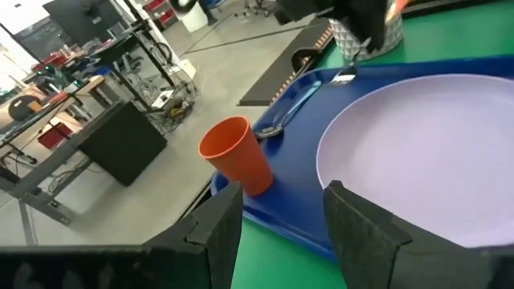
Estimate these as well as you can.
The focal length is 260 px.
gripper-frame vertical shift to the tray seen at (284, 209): down 6.0 inches
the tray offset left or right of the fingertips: right 1.0 inches
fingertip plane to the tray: 8.5 inches
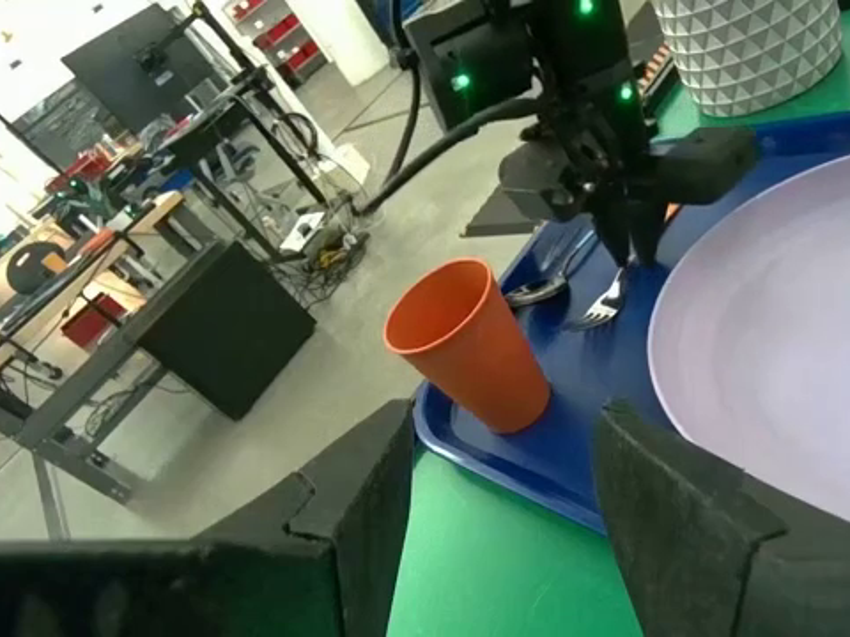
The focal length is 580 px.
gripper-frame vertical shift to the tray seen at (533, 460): down 6.3 inches
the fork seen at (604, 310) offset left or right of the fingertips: right 4.2 inches
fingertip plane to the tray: 9.0 inches
